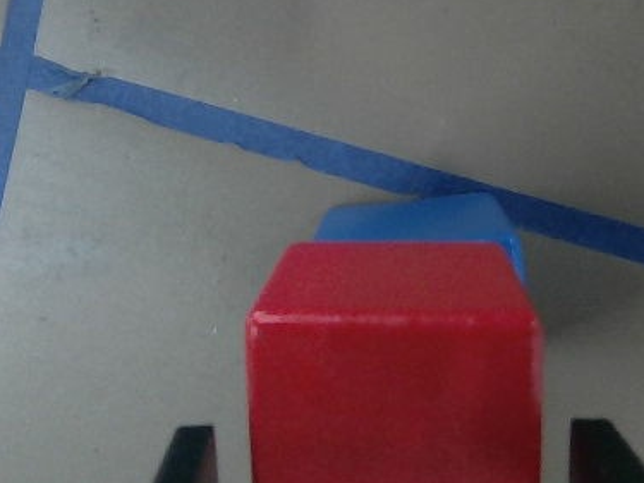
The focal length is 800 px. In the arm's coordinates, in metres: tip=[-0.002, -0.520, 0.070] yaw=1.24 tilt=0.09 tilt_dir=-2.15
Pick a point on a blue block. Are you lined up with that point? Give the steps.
Blue block: at (425, 226)
Going straight down, the gripper lands at: (390, 457)
Offset right in the picture ≈ 0.008 m
Offset up in the picture ≈ 0.041 m
Picture right, in the arm's axes = (cos(yaw), sin(yaw)) = (cos(1.24), sin(1.24)) = (0.325, 0.946)
Picture up, in the arm's axes = (-sin(yaw), cos(yaw)) = (-0.946, 0.325)
Move = offset right × picture right + offset up × picture up = 0.008 × (0.325, 0.946) + 0.041 × (-0.946, 0.325) = (-0.036, 0.021) m
New position = tip + move = (-0.002, -0.520) + (-0.036, 0.021) = (-0.038, -0.499) m
Length of the move = √((-0.036)² + 0.021²) = 0.042 m
Lined up (within 0.02 m)? 0.042 ≥ 0.02, so no
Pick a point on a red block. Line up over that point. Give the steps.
Red block: at (395, 401)
Going straight down, the gripper lands at: (390, 457)
Offset right in the picture ≈ 0.001 m
Offset up in the picture ≈ 0.021 m
Picture right, in the arm's axes = (cos(yaw), sin(yaw)) = (cos(1.24), sin(1.24)) = (0.325, 0.946)
Picture up, in the arm's axes = (-sin(yaw), cos(yaw)) = (-0.946, 0.325)
Move = offset right × picture right + offset up × picture up = 0.001 × (0.325, 0.946) + 0.021 × (-0.946, 0.325) = (-0.020, 0.008) m
New position = tip + move = (-0.002, -0.520) + (-0.020, 0.008) = (-0.022, -0.512) m
Length of the move = √((-0.020)² + 0.008²) = 0.022 m
Lined up before moving (within 0.02 m)? 0.022 ≥ 0.02, so no
